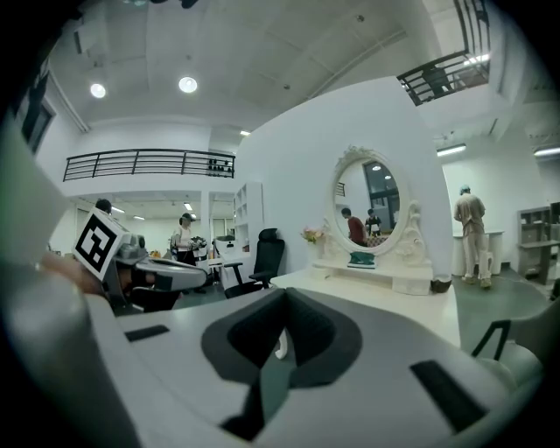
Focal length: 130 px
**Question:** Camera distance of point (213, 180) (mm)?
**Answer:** 3567 mm

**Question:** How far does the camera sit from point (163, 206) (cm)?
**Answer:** 369.6 cm

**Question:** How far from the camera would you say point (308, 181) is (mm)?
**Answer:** 1198 mm

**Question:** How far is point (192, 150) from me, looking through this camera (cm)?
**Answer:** 335.5 cm

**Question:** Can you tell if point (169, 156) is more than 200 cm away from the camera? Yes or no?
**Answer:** Yes

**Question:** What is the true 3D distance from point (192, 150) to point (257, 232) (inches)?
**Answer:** 145.1 in

